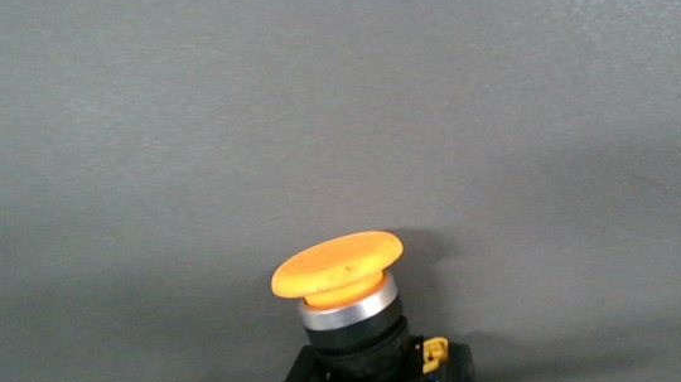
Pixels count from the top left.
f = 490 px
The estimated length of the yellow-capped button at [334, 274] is 1.5 inches.
